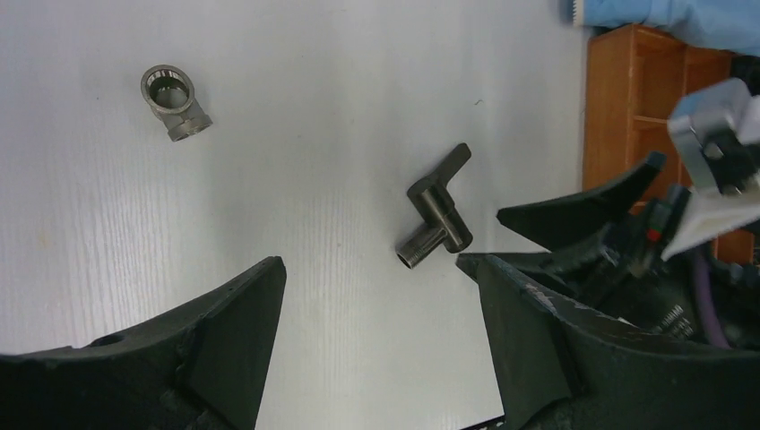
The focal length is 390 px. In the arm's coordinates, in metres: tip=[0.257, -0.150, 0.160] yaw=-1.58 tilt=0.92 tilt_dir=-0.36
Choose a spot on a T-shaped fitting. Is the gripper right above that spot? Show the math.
T-shaped fitting: pixel (444, 230)
Spot straight below the gripper: (298, 234)
Error right in the picture ~ 0.115 m
Error up in the picture ~ 0.000 m
Picture right, in the arm's axes = (cos(yaw), sin(yaw)) = (cos(-1.58), sin(-1.58)) = (-0.009, -1.000)
Picture up, in the arm's axes = (-sin(yaw), cos(yaw)) = (1.000, -0.009)
Move = error right * picture right + error up * picture up = 0.115 * (-0.009, -1.000) + 0.000 * (1.000, -0.009) = (-0.001, -0.115) m
Goal = tip + move = (0.257, -0.150) + (-0.001, -0.115) = (0.256, -0.265) m
Distance to move = sqrt((-0.001)**2 + (-0.115)**2) = 0.115 m
Lined up (within 0.02 m)? 0.115 >= 0.02, so no
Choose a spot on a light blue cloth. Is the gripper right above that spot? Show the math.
Light blue cloth: pixel (716, 24)
Spot straight below the gripper: (298, 234)
Error right in the picture ~ 0.357 m
Error up in the picture ~ 0.181 m
Picture right, in the arm's axes = (cos(yaw), sin(yaw)) = (cos(-1.58), sin(-1.58)) = (-0.009, -1.000)
Picture up, in the arm's axes = (-sin(yaw), cos(yaw)) = (1.000, -0.009)
Move = error right * picture right + error up * picture up = 0.357 * (-0.009, -1.000) + 0.181 * (1.000, -0.009) = (0.178, -0.359) m
Goal = tip + move = (0.257, -0.150) + (0.178, -0.359) = (0.435, -0.509) m
Distance to move = sqrt(0.178**2 + (-0.359)**2) = 0.401 m
Lined up (within 0.02 m)? 0.401 >= 0.02, so no
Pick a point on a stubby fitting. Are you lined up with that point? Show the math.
Stubby fitting: pixel (167, 87)
Spot straight below the gripper: (298, 234)
Error right in the picture ~ -0.081 m
Error up in the picture ~ 0.088 m
Picture right, in the arm's axes = (cos(yaw), sin(yaw)) = (cos(-1.58), sin(-1.58)) = (-0.009, -1.000)
Picture up, in the arm's axes = (-sin(yaw), cos(yaw)) = (1.000, -0.009)
Move = error right * picture right + error up * picture up = -0.081 * (-0.009, -1.000) + 0.088 * (1.000, -0.009) = (0.089, 0.080) m
Goal = tip + move = (0.257, -0.150) + (0.089, 0.080) = (0.346, -0.070) m
Distance to move = sqrt(0.089**2 + 0.080**2) = 0.120 m
Lined up (within 0.02 m)? 0.120 >= 0.02, so no
